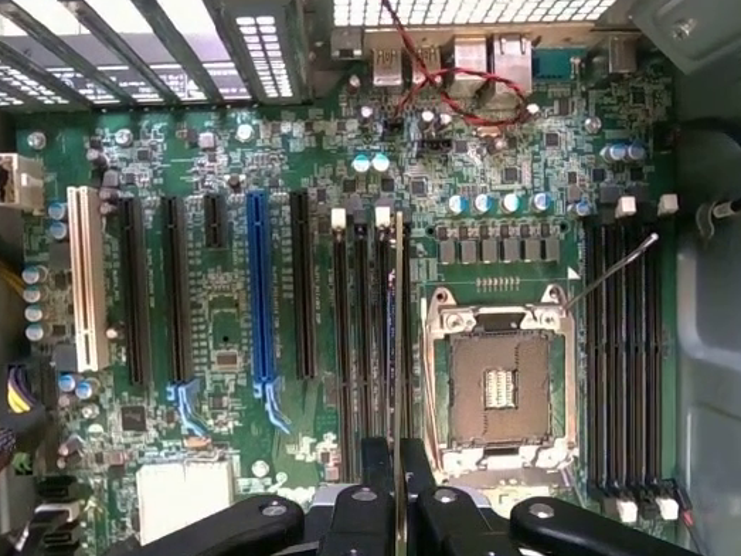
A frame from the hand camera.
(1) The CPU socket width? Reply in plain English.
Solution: It measures about 3.0 inches.
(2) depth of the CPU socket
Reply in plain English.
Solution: It's roughly 10.9 inches from the lens.
